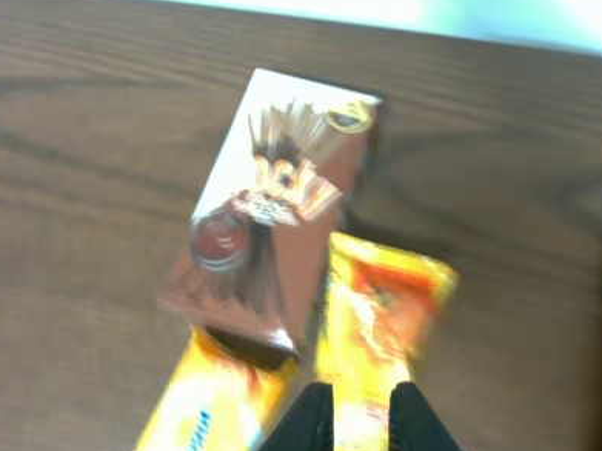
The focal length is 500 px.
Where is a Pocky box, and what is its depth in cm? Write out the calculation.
Location: (247, 277)
Endpoints: (229, 330), (312, 82)
Apparent size = sqrt((312 - 229)**2 + (330 - 82)**2) = 262 px
True size ~ 14.7 cm
Distance = focal length * true size / apparent size = 500 * 14.7 / 262 = 28.1 cm
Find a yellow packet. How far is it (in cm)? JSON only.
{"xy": [390, 285], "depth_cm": 25.5}
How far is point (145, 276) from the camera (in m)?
0.28
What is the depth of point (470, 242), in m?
0.29
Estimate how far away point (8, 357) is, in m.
0.27
